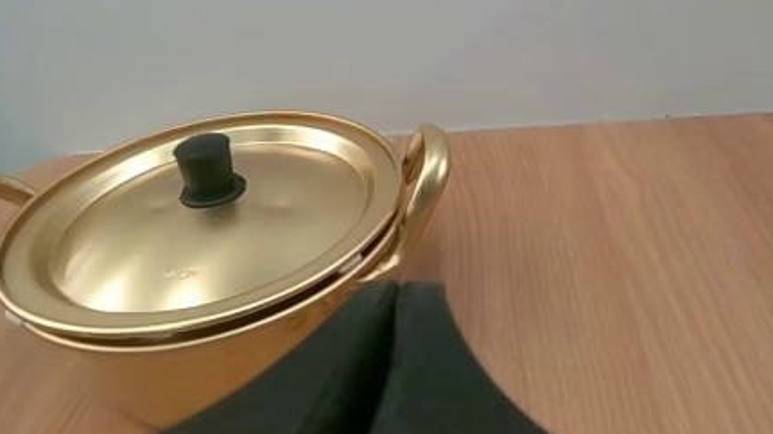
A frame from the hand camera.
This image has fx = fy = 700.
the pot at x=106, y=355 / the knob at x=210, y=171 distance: 8.1 cm
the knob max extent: 3.2 cm
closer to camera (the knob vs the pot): The pot
